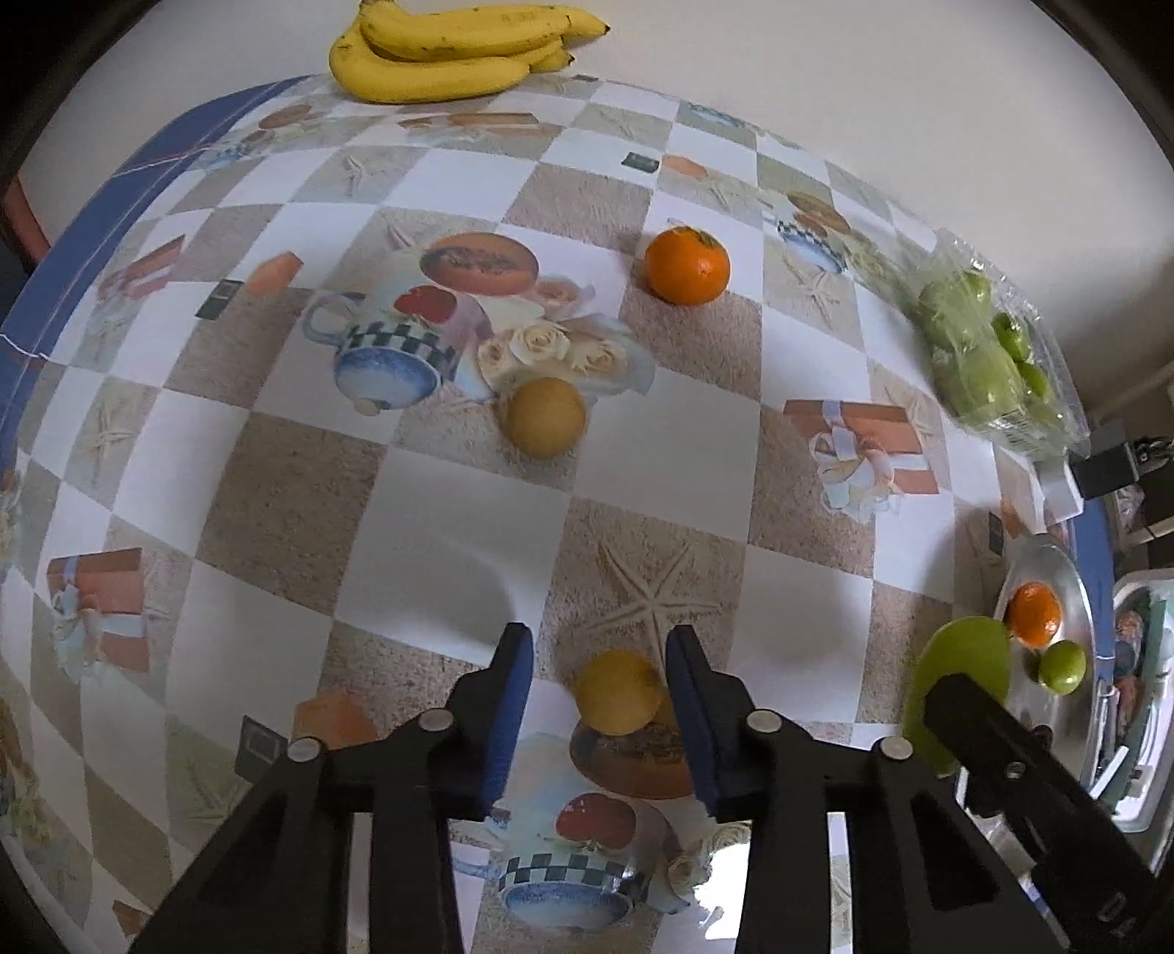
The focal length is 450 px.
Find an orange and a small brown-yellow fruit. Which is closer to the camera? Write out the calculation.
Orange: at (687, 263), depth: about 15.6 cm
Small brown-yellow fruit: at (544, 419), depth: about 13.5 cm
Comparison: 13.5 < 15.6
Closer to the camera: small brown-yellow fruit
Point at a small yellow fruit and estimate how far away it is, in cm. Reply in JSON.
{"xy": [617, 687], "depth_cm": 11.8}
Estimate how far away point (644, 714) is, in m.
0.12
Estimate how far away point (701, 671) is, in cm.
9.3
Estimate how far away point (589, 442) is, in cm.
15.6
